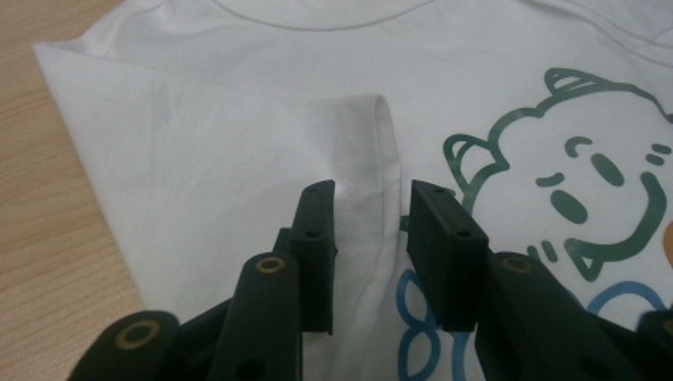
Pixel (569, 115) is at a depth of 5.3 inches.
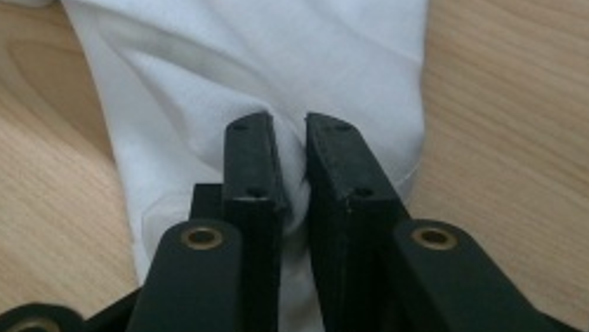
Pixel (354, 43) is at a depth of 5.8 inches.
